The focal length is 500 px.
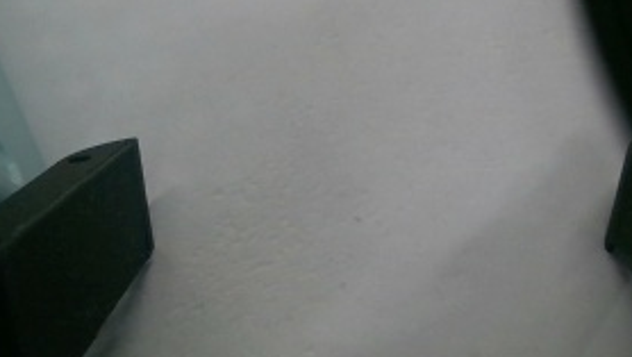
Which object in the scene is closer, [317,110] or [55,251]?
[55,251]

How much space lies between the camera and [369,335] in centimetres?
9.2

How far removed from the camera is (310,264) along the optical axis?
98 millimetres

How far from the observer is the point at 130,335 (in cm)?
9.5

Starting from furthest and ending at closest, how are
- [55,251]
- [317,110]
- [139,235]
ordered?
[317,110], [139,235], [55,251]

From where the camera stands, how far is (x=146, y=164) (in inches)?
4.27

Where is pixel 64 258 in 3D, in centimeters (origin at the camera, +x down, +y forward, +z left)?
(1.1, 6.9, 3.4)

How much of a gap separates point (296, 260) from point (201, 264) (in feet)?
0.062

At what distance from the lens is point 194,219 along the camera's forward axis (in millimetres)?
103

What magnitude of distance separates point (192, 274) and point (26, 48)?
71mm

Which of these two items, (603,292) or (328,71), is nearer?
(603,292)

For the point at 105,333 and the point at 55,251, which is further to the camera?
the point at 105,333

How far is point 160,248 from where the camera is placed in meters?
0.101

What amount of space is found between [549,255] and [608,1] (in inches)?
2.79

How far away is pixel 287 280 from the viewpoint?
0.318 ft

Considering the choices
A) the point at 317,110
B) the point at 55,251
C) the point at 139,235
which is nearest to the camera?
the point at 55,251

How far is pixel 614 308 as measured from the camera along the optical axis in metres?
0.091

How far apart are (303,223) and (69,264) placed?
0.146ft

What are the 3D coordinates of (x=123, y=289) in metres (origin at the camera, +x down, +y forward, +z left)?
(0.018, 0.082, 0.031)

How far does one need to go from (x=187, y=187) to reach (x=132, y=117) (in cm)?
2.2

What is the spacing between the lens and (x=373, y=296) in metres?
0.095

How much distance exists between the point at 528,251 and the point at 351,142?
43 mm

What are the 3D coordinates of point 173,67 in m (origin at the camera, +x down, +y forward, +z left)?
(-0.026, 0.118, 0.033)
